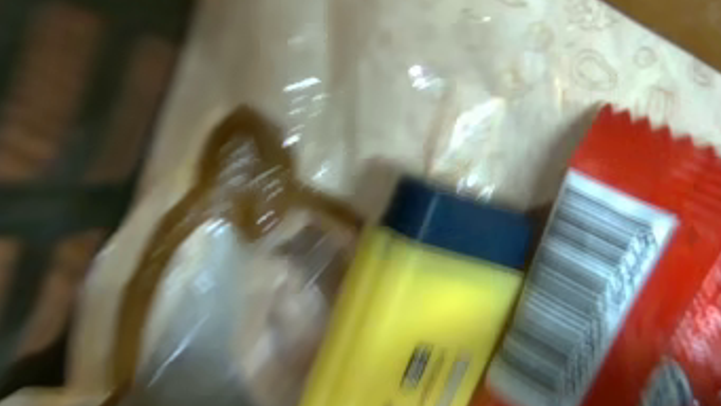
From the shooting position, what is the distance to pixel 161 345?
0.127m

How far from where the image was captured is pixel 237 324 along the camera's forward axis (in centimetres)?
12.4

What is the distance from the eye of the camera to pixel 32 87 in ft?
0.311

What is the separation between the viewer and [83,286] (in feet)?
0.401

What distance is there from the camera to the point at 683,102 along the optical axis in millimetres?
100

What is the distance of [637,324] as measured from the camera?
0.089 meters

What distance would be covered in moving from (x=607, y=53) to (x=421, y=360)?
2.00 inches

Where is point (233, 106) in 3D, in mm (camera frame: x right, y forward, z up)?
(-22, 118, 16)

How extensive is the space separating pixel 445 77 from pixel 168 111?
49 millimetres

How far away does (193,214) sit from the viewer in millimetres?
123

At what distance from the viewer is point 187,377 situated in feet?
0.416

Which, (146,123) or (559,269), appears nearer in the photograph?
(559,269)

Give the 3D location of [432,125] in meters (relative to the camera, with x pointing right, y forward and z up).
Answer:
(0.011, 0.106, 0.011)

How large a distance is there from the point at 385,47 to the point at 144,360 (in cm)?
7.2

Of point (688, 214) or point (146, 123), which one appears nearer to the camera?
point (688, 214)

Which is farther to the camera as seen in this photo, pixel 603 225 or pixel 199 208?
pixel 199 208

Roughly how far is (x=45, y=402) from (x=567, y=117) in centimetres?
10.2

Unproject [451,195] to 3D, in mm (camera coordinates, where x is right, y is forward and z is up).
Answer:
(12, 96, 1)

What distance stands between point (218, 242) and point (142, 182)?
17mm

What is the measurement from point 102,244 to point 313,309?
40 millimetres

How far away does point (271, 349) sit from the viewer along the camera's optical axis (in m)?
0.121
